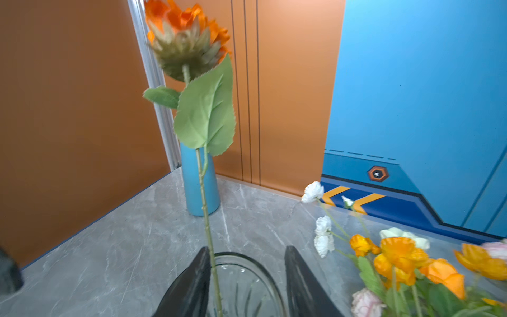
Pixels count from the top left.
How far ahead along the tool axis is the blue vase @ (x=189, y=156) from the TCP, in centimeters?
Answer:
33.0
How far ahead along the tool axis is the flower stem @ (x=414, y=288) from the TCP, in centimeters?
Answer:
9.1
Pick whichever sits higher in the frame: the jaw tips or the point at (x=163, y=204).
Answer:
the point at (x=163, y=204)
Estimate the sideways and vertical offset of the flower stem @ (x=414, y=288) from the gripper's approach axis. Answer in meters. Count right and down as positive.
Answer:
[0.258, 0.208]
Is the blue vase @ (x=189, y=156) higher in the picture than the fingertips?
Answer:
yes
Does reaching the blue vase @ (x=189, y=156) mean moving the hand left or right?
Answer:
left
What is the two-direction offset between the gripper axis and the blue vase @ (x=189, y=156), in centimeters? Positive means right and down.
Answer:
[-14.0, 11.8]
